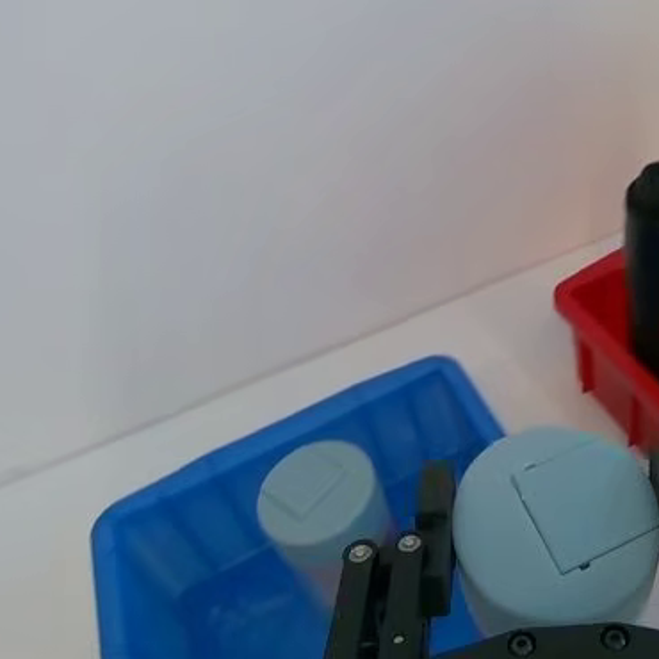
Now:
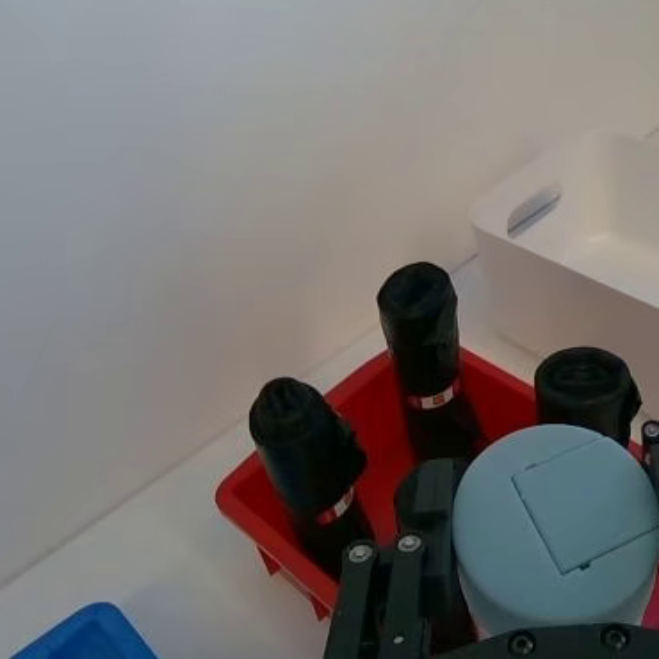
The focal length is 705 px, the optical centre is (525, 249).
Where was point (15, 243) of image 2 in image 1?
[423, 1]
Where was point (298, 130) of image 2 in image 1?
out of view
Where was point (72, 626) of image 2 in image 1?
[420, 366]
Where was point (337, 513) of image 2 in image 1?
out of view
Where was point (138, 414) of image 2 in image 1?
[481, 213]
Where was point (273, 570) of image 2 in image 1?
[587, 389]
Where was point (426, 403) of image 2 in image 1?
out of view
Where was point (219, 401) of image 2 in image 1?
[550, 225]
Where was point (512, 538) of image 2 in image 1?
moved
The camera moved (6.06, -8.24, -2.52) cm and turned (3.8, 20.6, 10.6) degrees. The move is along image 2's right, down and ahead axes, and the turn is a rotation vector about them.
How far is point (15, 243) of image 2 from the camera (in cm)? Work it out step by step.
Same point in image 1: (423, 1)
Lens distortion: too large to triangulate
Depth by eye ~ 36.3 cm
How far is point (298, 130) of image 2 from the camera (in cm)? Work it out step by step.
Same point in image 1: out of view, so can't triangulate
Depth by eye ~ 47.8 cm
